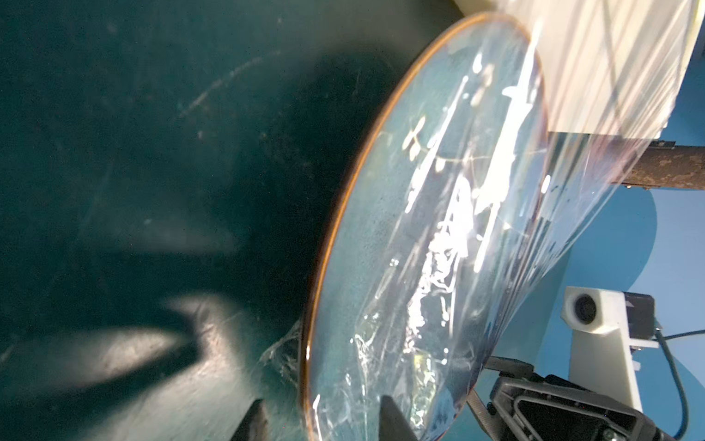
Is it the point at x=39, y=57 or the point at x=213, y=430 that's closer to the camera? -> The point at x=39, y=57.
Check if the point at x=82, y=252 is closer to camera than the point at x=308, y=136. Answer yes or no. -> Yes
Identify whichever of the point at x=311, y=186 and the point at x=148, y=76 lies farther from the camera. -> The point at x=311, y=186 is deeper.
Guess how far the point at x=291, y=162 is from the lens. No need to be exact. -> Maybe 104 mm.
